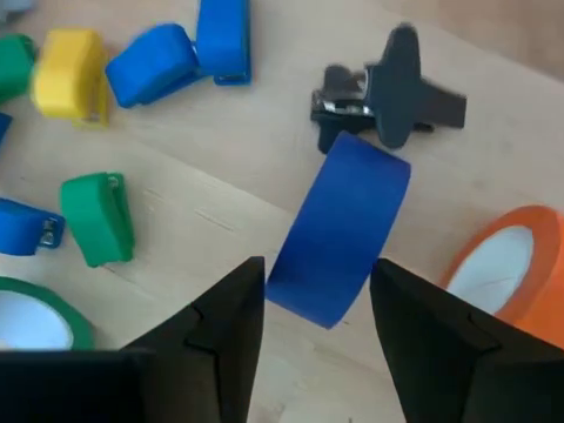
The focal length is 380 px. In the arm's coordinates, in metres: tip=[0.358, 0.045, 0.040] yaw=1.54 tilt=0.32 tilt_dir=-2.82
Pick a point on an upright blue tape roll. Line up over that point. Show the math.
Upright blue tape roll: at (336, 229)
Where the gripper would land: (323, 275)
Gap right in the picture ~ 0.004 m
Gap up in the picture ~ 0.014 m
Picture right, in the arm's axes = (cos(yaw), sin(yaw)) = (cos(1.54), sin(1.54)) = (0.031, 1.000)
Picture up, in the arm's axes = (-sin(yaw), cos(yaw)) = (-1.000, 0.031)
Move = gap right * picture right + gap up * picture up = 0.004 * (0.031, 1.000) + 0.014 * (-1.000, 0.031) = (-0.014, 0.004) m
Goal = tip + move = (0.358, 0.045) + (-0.014, 0.004) = (0.344, 0.049) m
Distance to move = sqrt((-0.014)**2 + 0.004**2) = 0.015 m
Lined up before the move (within 0.02 m)? 0.015 < 0.02, so yes
